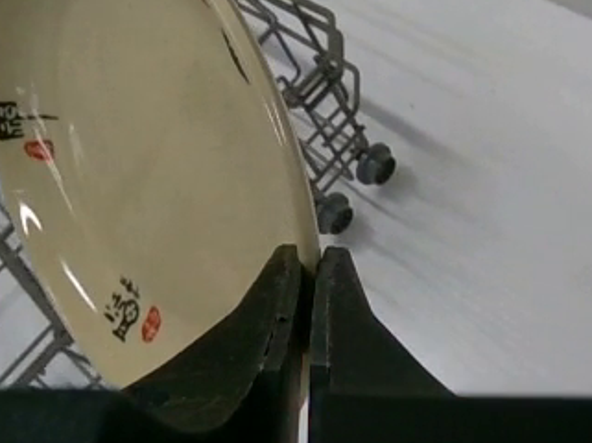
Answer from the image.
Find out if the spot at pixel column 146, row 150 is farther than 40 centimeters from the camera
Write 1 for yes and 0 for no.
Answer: 0
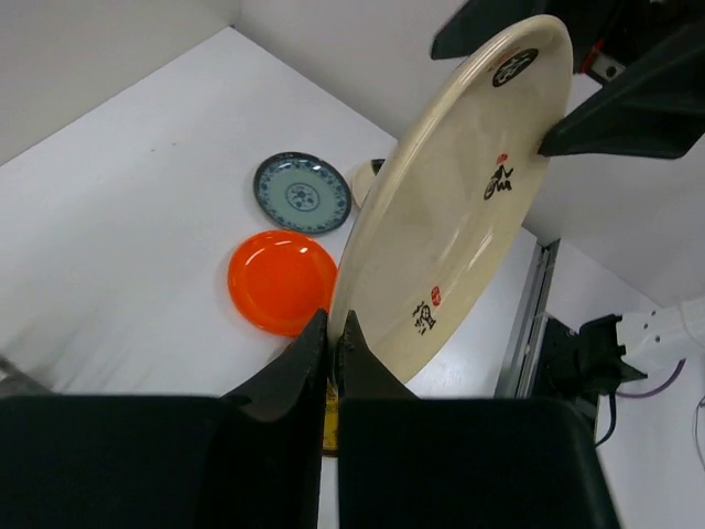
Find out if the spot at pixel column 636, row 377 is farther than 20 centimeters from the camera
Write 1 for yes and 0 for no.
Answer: 1
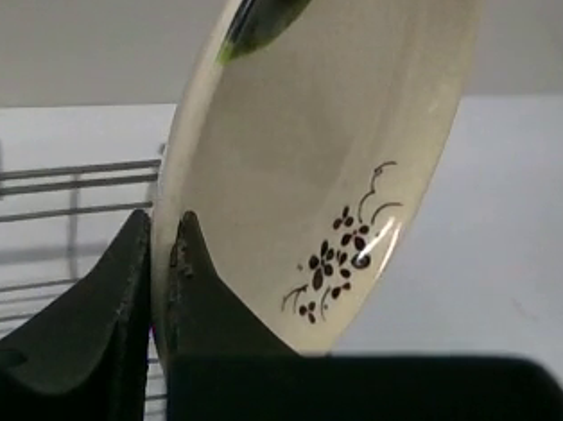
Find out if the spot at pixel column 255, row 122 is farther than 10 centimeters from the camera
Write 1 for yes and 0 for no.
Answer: 1
